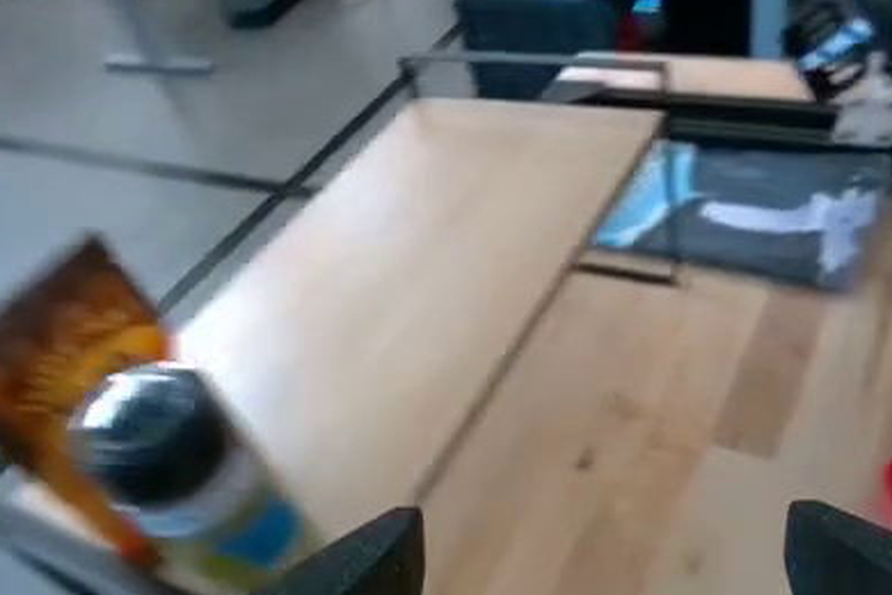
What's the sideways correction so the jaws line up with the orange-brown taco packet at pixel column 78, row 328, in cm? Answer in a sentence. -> I need to move sideways to line up with the orange-brown taco packet at pixel column 78, row 328, and the move is 17.3 cm to the left.
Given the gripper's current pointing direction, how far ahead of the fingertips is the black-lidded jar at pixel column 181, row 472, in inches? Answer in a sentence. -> The axial distance from the jaws to the black-lidded jar at pixel column 181, row 472 is 4.0 in.
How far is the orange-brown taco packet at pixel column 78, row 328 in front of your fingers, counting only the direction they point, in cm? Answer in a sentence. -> Measured along the approach axis, the fingertips are short of the orange-brown taco packet at pixel column 78, row 328 by 16.2 cm.
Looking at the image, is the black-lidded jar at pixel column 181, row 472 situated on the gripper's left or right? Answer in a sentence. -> The black-lidded jar at pixel column 181, row 472 is positioned to the gripper's left.
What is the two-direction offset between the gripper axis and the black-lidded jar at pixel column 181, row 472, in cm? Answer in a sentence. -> Aligning the claw with the black-lidded jar at pixel column 181, row 472 in the end effector's frame takes 11.3 cm to the left and 3.7 cm down.
